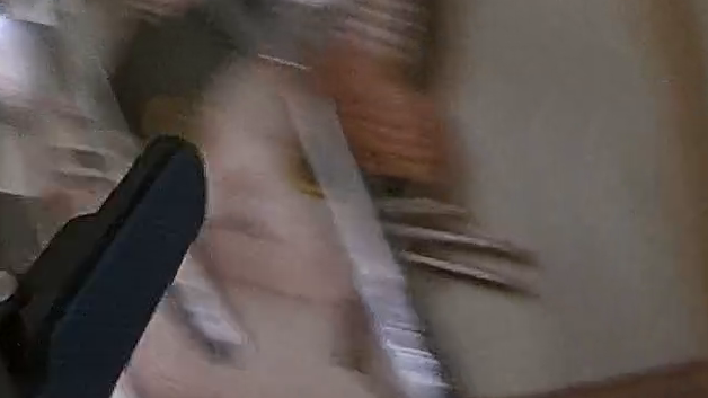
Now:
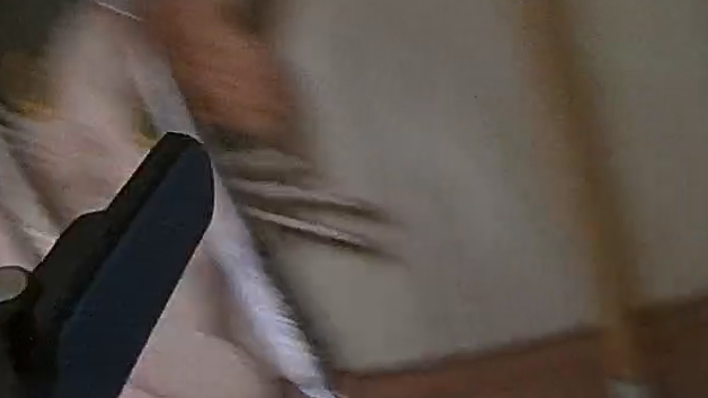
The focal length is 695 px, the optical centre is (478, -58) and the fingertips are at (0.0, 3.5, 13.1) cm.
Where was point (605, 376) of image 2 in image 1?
out of view
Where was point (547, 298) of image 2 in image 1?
[664, 332]
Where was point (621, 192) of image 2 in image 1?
out of view
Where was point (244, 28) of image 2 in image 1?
[409, 85]
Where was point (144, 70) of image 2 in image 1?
[307, 120]
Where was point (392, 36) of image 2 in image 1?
[548, 96]
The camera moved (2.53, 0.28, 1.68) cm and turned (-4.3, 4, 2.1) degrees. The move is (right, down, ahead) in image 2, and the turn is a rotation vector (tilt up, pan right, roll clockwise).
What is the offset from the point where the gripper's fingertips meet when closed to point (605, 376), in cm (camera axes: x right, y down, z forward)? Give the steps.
Same point in image 1: out of view, so can't triangulate
Depth by eye ~ 15.3 cm
Right of the camera ~ 3.3 cm
Down from the camera ~ 11.3 cm
Offset = (right, down, depth) - fingertips = (3.3, 11.3, 15.3) - (0.0, 3.5, 13.1) = (3.3, 7.8, 2.2) cm
If I closed now, would that point be between the fingertips? no
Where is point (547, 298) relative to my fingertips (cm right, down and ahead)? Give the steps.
Same point in image 1: (664, 332)
Lens distortion: too large to triangulate
Depth by eye ~ 15.2 cm
Right of the camera ~ 1.7 cm
Down from the camera ~ 8.6 cm
Offset = (right, down, depth) - fingertips = (1.7, 8.6, 15.2) - (0.0, 3.5, 13.1) = (1.7, 5.1, 2.1) cm
If I closed now, would that point be between the fingertips? no
